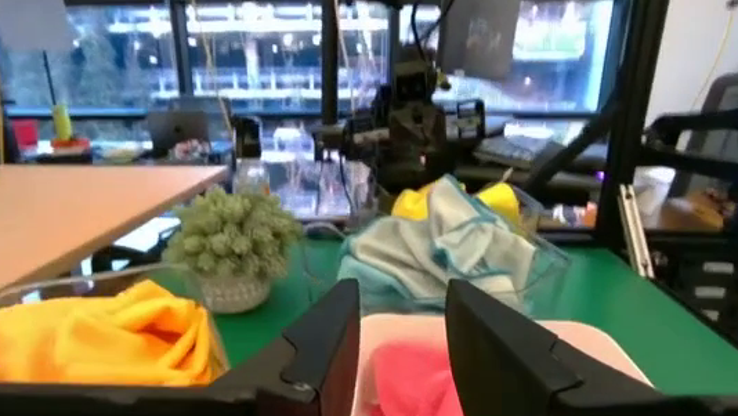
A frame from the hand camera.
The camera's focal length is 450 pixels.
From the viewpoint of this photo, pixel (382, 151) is 62 cm away.
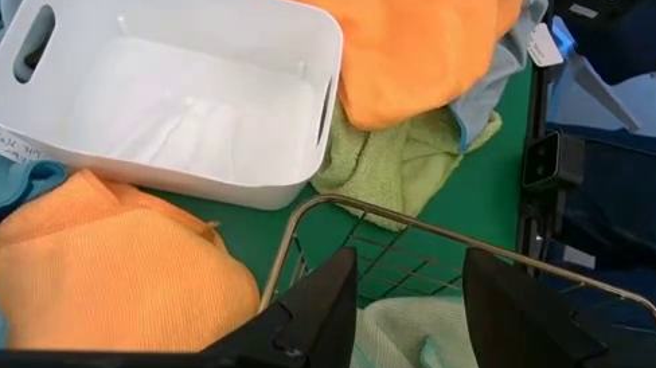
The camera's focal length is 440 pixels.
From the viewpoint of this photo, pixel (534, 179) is 36 cm away.
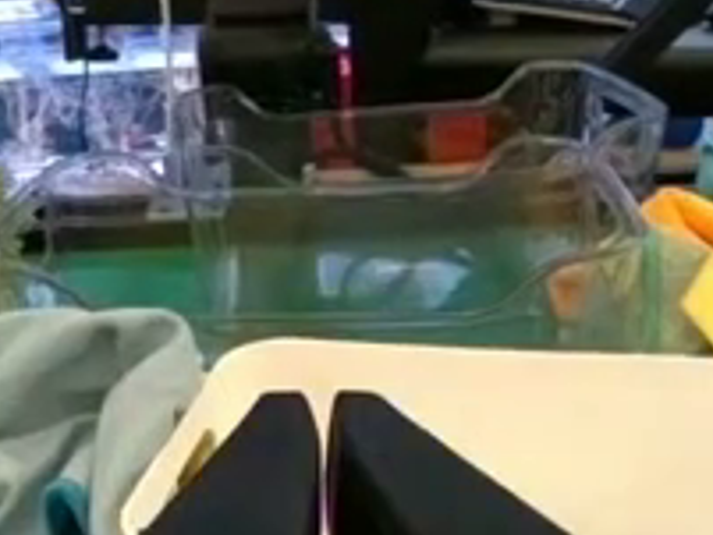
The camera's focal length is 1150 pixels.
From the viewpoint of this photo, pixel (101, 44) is 125 cm away.
